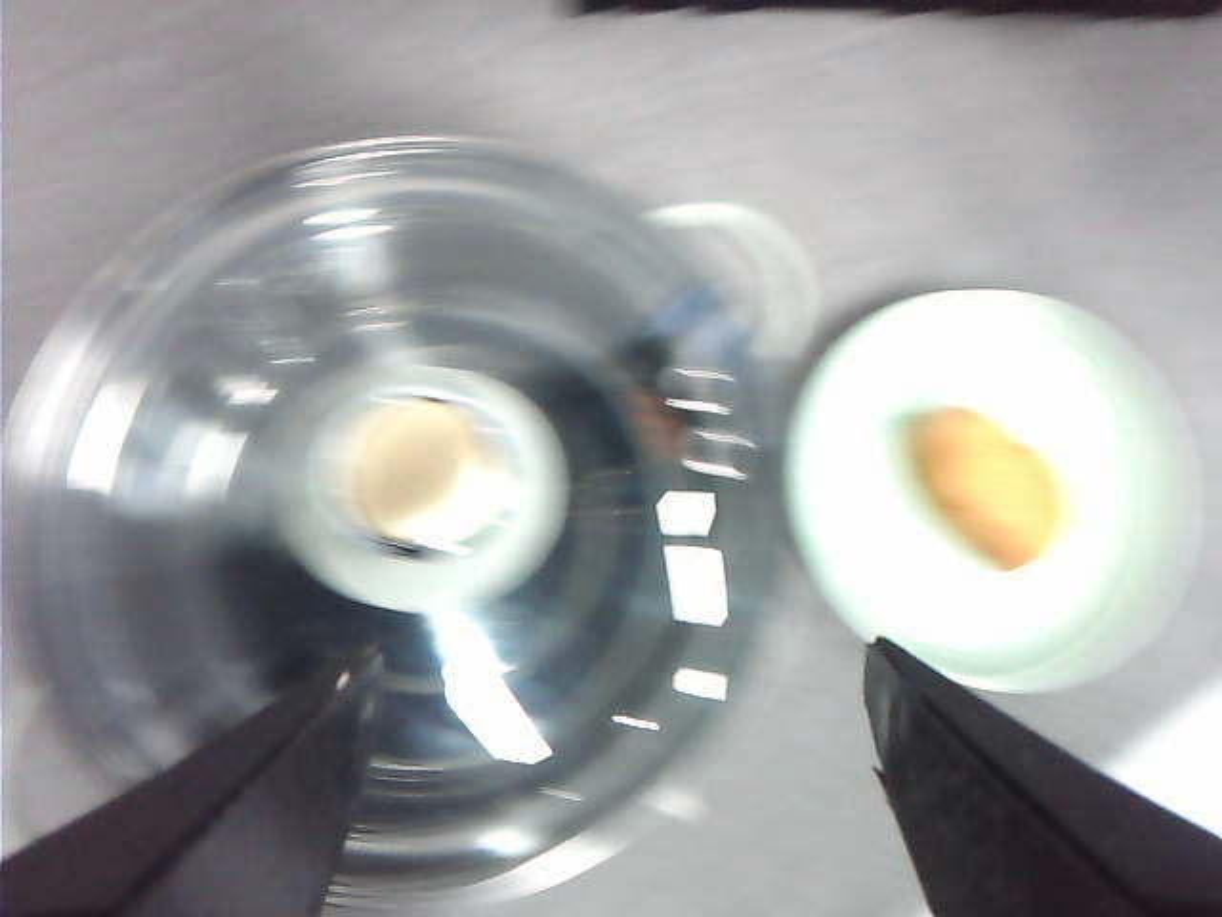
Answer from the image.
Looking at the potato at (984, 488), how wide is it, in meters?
0.05 meters
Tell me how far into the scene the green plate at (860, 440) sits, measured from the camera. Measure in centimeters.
It's about 46 centimeters away.
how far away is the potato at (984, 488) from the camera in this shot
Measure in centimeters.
It's 41 centimeters away.
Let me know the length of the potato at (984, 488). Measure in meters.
Estimated 0.09 meters.
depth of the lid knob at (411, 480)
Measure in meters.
That's 0.23 meters.
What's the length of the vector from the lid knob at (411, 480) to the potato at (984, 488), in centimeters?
Looks like 29 centimeters.
